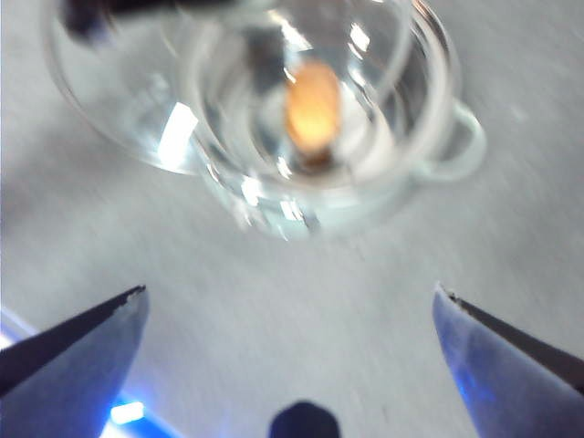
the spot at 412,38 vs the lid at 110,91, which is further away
lid at 110,91
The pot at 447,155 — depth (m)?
0.476
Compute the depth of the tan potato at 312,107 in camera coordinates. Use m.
0.387
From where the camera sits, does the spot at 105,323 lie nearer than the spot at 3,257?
yep
